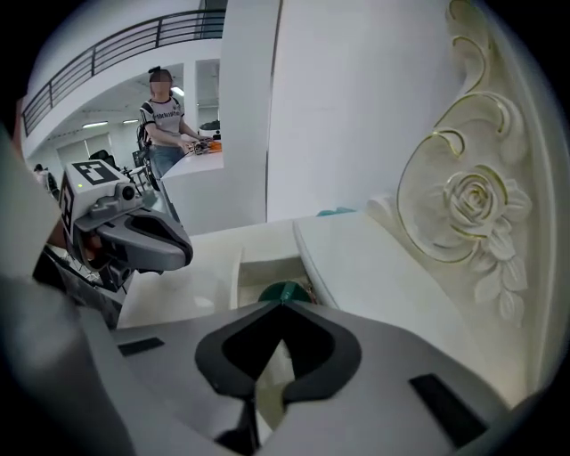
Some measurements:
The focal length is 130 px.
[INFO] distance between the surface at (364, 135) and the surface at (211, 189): 77 cm
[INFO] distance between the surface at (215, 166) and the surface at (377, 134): 77 cm
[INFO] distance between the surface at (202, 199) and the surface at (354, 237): 83 cm
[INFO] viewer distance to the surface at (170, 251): 10 cm
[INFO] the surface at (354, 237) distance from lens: 15 cm
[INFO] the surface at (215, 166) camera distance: 67 cm
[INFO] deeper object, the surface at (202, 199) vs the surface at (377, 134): the surface at (202, 199)
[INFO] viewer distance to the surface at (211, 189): 70 cm
